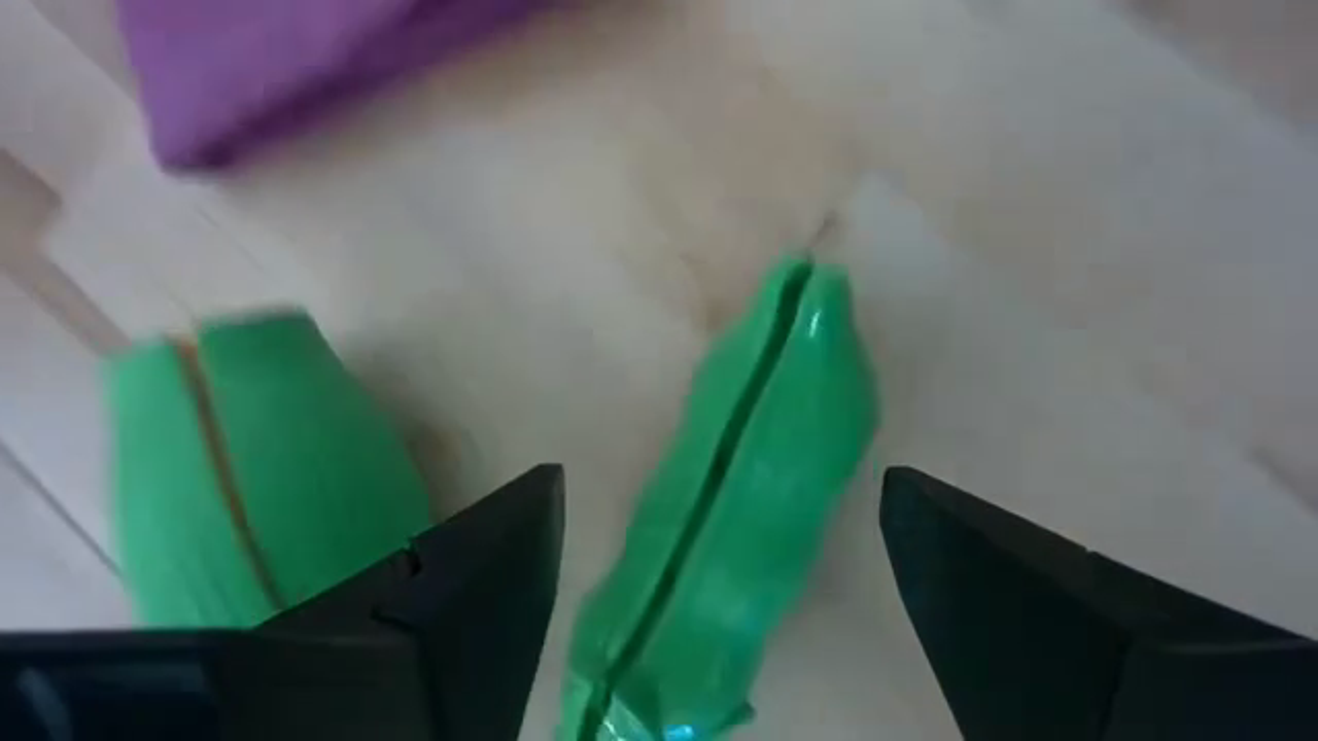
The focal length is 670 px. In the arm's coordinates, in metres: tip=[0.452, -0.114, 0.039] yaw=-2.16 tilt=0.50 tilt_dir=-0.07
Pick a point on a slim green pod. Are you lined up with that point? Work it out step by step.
Slim green pod: pixel (732, 495)
Spot straight below the gripper: (728, 492)
Error right in the image ≈ 0.001 m
Error up in the image ≈ 0.001 m
Image right, in the arm's axes = (cos(yaw), sin(yaw)) = (cos(-2.16), sin(-2.16)) = (-0.556, -0.831)
Image up, in the arm's axes = (-sin(yaw), cos(yaw)) = (0.831, -0.556)
Move = error right × image right + error up × image up = 0.001 × (-0.556, -0.831) + 0.001 × (0.831, -0.556) = (0.000, -0.001) m
New position = tip + move = (0.452, -0.114) + (0.000, -0.001) = (0.452, -0.115) m
Length of the move = √(0.000² + (-0.001)²) = 0.001 m
Lined up (within 0.02 m)? 0.001 < 0.02, so yes
